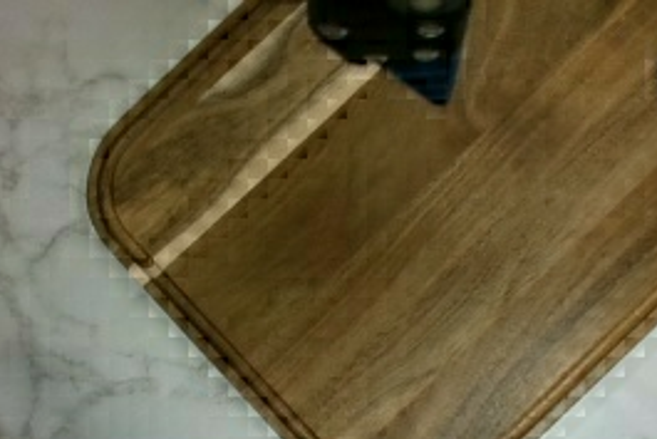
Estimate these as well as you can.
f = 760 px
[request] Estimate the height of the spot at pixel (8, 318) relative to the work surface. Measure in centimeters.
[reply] ~0.0 cm
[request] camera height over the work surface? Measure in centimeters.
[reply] ~45.9 cm
